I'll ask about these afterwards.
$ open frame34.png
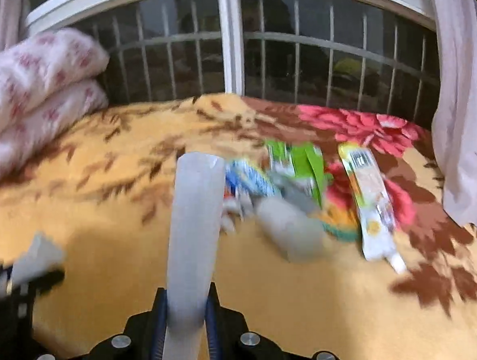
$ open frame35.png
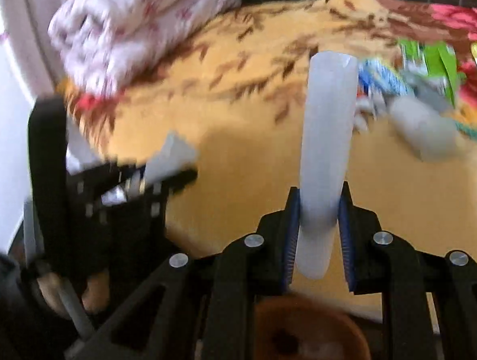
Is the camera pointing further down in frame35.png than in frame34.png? yes
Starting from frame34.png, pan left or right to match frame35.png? left
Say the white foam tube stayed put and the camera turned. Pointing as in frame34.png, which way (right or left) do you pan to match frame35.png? left
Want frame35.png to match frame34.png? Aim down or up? up
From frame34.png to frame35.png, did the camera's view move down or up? down
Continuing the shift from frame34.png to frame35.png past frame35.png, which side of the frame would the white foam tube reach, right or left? right
